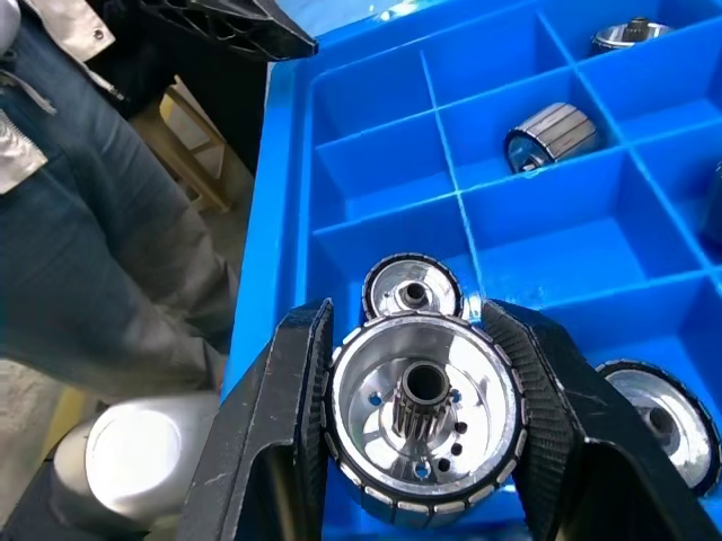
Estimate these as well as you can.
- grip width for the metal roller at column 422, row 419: 0.03 meters
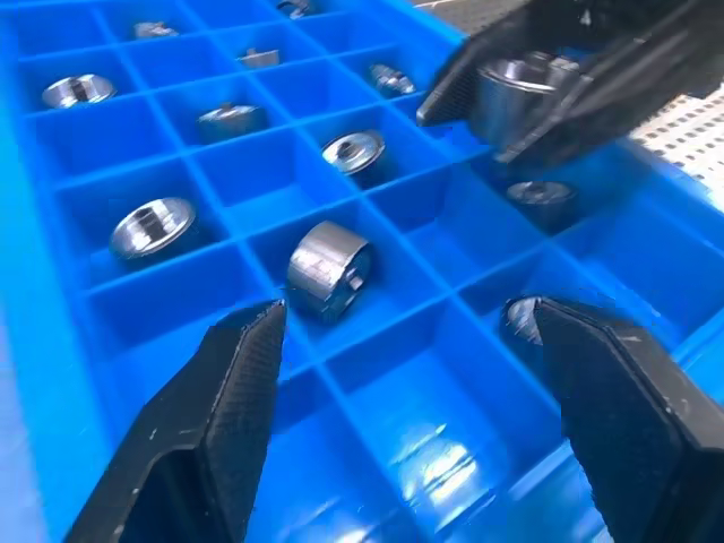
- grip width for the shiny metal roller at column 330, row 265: 0.03 meters
